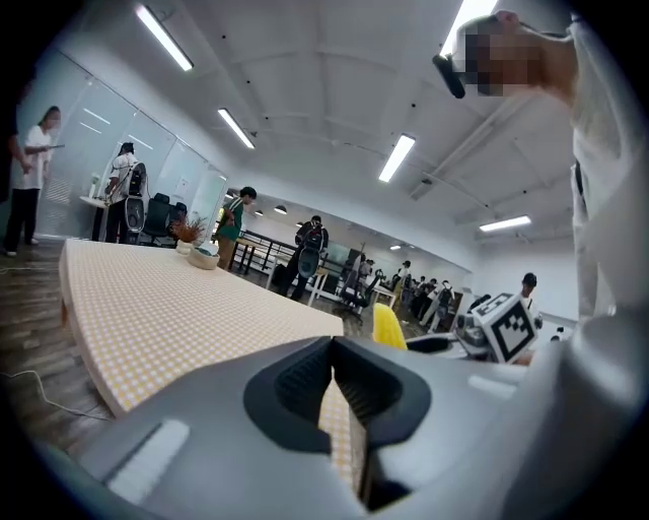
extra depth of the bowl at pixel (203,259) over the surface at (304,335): 20cm
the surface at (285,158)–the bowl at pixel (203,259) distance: 443cm
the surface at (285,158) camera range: 397cm
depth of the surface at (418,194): 356cm
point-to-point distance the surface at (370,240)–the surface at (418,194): 206cm
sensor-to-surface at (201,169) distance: 286cm
